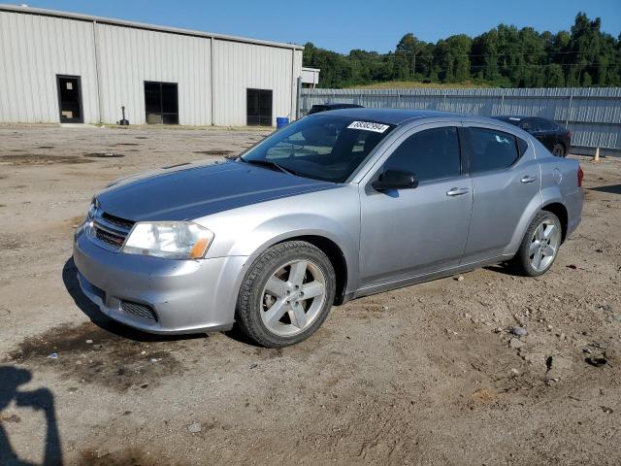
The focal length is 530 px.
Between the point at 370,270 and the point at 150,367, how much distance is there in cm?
173

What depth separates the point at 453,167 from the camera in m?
4.57

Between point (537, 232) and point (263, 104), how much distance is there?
108 ft

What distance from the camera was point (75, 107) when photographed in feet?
96.1

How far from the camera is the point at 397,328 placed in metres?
4.21

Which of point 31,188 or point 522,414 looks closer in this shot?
point 522,414

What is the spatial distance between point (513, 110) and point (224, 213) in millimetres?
23884

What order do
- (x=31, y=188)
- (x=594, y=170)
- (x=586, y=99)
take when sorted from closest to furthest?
1. (x=31, y=188)
2. (x=594, y=170)
3. (x=586, y=99)

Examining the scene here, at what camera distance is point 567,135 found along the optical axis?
1695cm

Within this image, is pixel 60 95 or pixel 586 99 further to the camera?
pixel 60 95

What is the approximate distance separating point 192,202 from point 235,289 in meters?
0.67

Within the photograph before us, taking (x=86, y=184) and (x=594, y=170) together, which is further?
(x=594, y=170)

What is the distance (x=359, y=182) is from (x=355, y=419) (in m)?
1.74

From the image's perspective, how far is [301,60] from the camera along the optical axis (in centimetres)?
3850

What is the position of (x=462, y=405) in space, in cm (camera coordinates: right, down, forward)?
(92, 104, 318)

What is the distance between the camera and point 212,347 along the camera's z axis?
12.2 feet

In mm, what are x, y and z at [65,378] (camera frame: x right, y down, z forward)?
(-1505, 891, 3229)

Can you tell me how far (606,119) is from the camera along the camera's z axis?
21.5 meters

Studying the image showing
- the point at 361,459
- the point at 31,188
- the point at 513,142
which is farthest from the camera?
the point at 31,188

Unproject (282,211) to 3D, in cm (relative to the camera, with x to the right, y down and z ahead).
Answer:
(-19, -15, 355)

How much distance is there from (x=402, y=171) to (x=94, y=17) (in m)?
29.6

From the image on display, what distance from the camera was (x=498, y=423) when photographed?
119 inches

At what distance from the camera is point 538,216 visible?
17.3 feet
